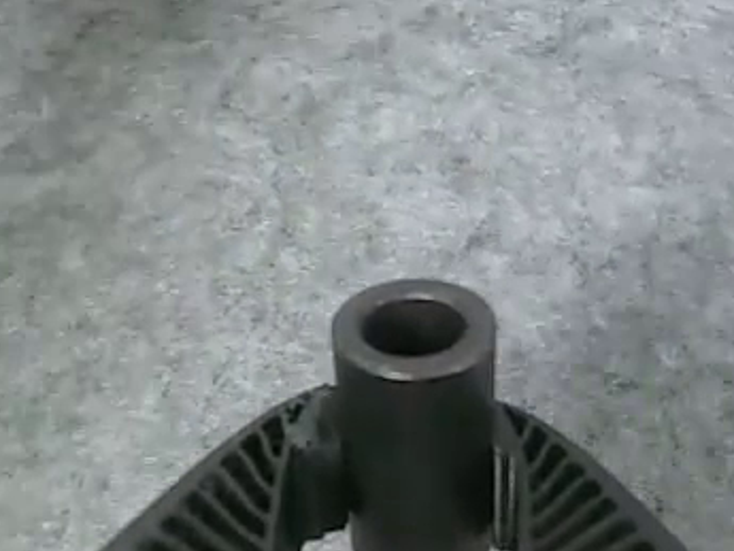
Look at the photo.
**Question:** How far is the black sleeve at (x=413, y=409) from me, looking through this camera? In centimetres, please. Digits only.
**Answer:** 11.1

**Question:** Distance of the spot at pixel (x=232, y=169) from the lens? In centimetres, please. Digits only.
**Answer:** 27.1

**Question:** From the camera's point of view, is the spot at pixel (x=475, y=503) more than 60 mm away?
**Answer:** Yes.

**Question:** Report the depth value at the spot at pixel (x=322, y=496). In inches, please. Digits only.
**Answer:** 4.8

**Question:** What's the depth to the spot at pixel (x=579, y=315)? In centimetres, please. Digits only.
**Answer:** 24.5

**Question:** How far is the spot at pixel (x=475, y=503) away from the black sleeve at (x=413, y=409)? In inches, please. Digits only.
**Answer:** 0.8

